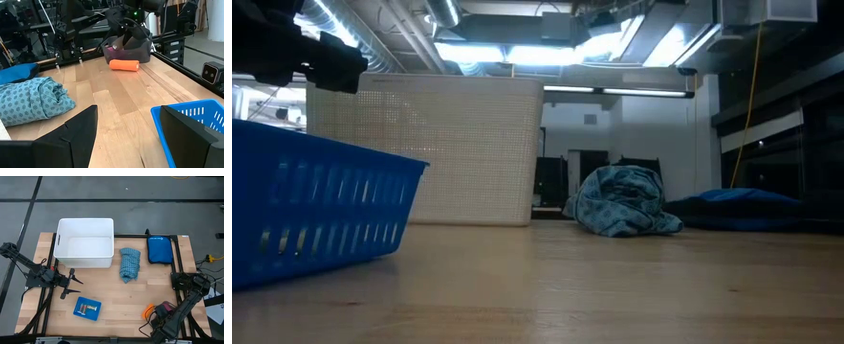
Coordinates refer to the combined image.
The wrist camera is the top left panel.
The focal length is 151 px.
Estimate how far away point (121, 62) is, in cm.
57.1
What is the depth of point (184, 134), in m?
0.07
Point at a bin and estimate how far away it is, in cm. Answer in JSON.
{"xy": [132, 54], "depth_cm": 59.2}
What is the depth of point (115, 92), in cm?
47.3
